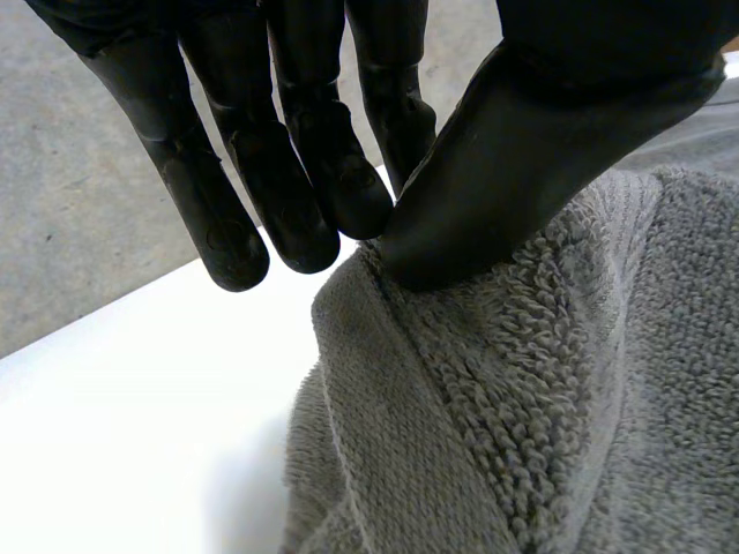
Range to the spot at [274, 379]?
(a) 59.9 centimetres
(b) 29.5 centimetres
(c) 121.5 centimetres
(b)
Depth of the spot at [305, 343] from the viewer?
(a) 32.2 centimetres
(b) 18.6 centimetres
(a)
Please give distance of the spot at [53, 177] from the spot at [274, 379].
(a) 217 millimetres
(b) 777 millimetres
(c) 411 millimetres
(c)
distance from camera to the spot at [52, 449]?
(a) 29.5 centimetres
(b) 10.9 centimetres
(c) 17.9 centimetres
(a)
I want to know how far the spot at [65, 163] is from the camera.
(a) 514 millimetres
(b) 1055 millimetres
(a)
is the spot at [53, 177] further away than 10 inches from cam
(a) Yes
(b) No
(a)
